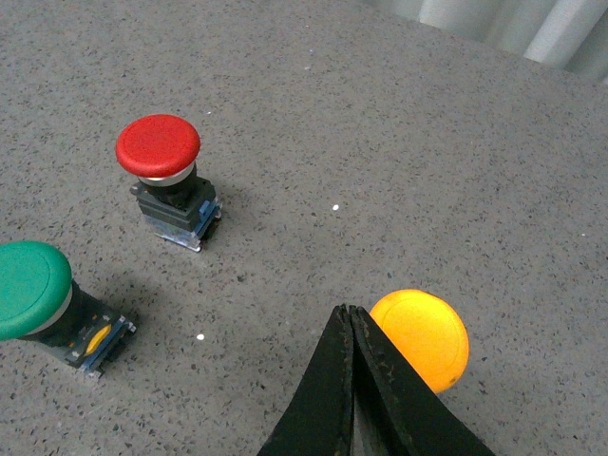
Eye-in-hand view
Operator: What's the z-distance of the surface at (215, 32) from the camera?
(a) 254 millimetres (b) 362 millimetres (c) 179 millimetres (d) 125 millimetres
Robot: (b)
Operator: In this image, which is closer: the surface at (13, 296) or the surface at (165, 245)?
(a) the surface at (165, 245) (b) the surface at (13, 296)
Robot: (b)
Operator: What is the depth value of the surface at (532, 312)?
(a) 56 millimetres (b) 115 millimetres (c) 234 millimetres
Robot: (c)
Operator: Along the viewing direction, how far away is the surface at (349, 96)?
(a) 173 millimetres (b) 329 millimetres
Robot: (b)
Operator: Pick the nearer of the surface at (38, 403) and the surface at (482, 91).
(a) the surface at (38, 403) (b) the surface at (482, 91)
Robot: (a)
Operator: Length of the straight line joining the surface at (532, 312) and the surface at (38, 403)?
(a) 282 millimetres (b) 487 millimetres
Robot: (a)
